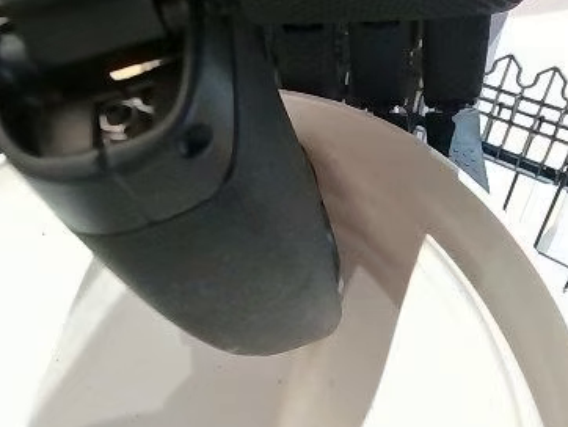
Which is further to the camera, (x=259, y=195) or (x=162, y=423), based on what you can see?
(x=162, y=423)

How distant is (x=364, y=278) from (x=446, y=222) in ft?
0.081

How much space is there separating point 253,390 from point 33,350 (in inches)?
2.41

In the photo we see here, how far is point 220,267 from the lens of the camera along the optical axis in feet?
0.252

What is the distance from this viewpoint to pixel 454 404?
0.346 ft

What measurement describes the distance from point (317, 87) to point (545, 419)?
0.091 metres

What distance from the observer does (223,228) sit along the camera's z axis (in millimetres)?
70

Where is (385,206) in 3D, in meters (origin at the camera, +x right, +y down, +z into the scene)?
(0.024, -0.002, 0.110)

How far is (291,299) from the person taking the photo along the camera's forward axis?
0.306ft

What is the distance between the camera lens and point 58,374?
0.451 ft

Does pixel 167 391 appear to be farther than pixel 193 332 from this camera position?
Yes

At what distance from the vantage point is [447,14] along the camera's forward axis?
71mm

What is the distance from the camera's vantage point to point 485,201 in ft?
0.325

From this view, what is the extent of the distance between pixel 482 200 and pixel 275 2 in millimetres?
61

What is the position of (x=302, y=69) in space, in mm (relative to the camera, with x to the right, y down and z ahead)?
(5, -35, 115)

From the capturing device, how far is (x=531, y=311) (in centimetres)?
9.8

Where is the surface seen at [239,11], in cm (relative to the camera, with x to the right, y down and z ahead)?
(-0.6, -2.6, 6.2)

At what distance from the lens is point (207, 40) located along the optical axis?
5.7 centimetres

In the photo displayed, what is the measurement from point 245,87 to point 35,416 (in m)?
0.119

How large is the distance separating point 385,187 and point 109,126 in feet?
0.219
